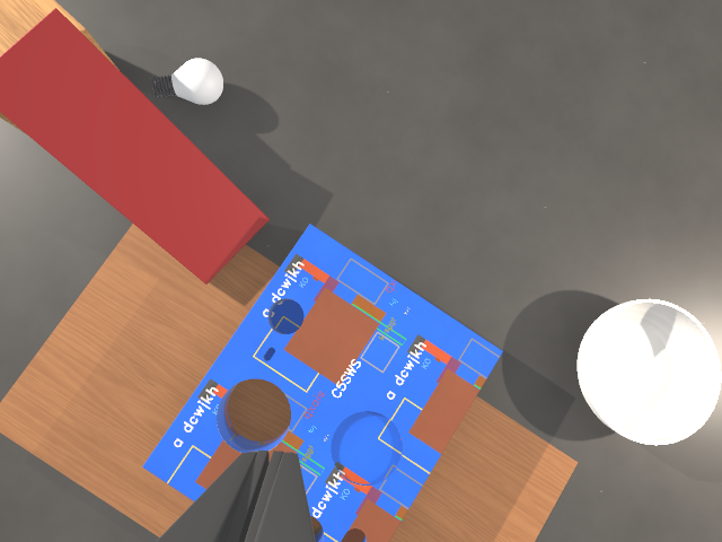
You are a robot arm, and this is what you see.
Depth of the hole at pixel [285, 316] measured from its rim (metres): 0.022
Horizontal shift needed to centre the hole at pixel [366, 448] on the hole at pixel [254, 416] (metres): 0.086
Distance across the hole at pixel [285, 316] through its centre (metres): 0.027
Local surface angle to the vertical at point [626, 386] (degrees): 90
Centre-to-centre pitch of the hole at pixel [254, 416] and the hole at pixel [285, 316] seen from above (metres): 0.075
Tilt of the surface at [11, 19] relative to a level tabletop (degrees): 0
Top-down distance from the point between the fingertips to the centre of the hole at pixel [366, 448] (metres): 0.072
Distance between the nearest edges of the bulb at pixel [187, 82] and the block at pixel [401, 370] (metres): 0.135
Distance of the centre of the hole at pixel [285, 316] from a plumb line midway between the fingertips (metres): 0.041
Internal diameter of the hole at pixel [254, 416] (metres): 0.054
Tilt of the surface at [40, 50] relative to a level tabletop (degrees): 28
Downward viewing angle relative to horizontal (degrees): 82
